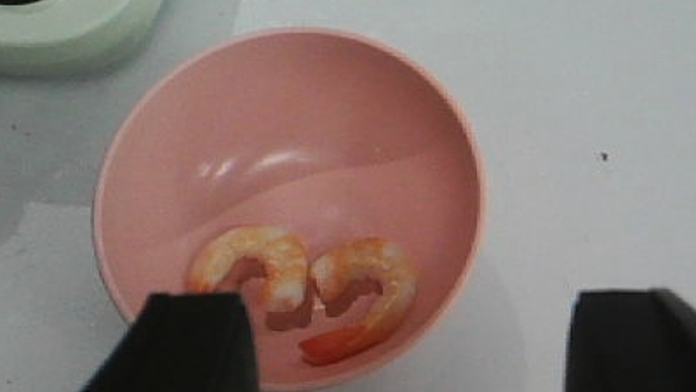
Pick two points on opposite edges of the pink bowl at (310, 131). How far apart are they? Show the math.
Actual span ≈ 13.2 cm
Edges: (129, 116), (458, 287)
Apparent span = √((458 - 129)² + (287 - 116)²) = 371 px
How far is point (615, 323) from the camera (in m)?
0.101
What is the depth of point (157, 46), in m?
0.394
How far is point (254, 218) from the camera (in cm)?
34.5
